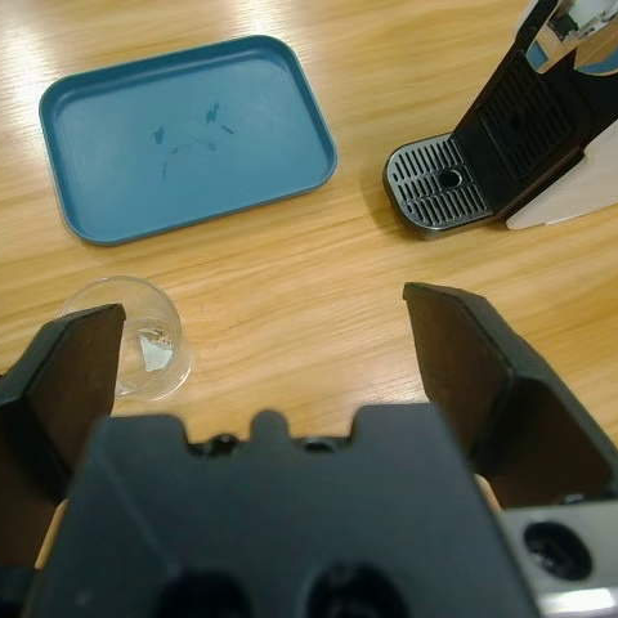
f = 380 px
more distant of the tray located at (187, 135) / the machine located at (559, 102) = tray
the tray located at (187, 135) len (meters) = 0.242
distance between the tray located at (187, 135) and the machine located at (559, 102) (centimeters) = 27.7
